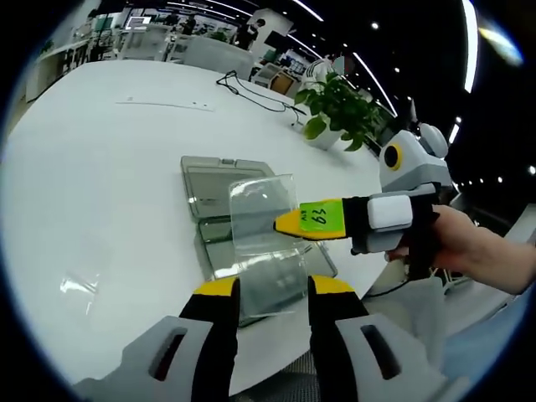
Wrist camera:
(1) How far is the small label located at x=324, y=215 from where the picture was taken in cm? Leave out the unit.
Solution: 11.5
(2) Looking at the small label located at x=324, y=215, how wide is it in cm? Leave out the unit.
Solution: 2.0
